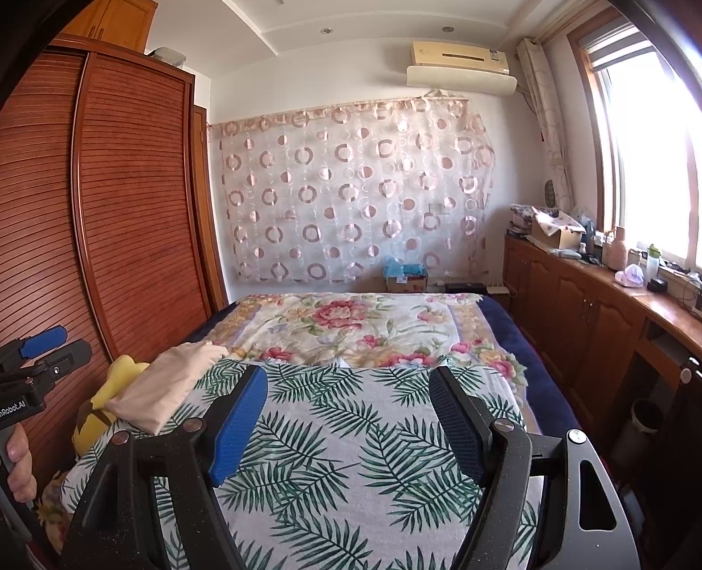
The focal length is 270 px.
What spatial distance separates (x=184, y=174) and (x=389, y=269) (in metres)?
1.511

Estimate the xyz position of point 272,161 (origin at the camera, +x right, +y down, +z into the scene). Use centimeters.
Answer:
(-61.3, -97.9, 195.0)

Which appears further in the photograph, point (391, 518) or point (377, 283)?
point (377, 283)

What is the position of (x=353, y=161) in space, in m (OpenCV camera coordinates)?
(0.019, -0.924, 1.909)

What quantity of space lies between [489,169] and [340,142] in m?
1.149

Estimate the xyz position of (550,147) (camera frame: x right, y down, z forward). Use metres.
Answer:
(1.442, -1.023, 1.412)

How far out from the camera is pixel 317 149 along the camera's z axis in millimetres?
1901

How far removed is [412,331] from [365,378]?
0.710m

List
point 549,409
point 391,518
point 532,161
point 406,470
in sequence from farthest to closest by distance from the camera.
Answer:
point 532,161
point 549,409
point 406,470
point 391,518

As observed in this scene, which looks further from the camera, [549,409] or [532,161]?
[532,161]

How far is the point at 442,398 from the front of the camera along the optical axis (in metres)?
0.096

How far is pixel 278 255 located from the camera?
2.196 meters

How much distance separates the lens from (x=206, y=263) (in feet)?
4.391

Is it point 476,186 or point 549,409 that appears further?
point 476,186

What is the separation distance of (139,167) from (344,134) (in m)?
1.467

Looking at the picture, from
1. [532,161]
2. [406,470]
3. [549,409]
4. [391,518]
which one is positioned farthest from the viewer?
[532,161]

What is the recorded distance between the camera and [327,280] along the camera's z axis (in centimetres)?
221.3

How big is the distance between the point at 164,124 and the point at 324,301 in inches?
49.57

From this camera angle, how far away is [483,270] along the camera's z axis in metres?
2.024

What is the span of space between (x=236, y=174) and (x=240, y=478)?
2240mm

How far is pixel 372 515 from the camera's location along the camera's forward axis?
21.2cm

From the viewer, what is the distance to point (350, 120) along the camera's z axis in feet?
5.929

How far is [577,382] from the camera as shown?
98.4 centimetres
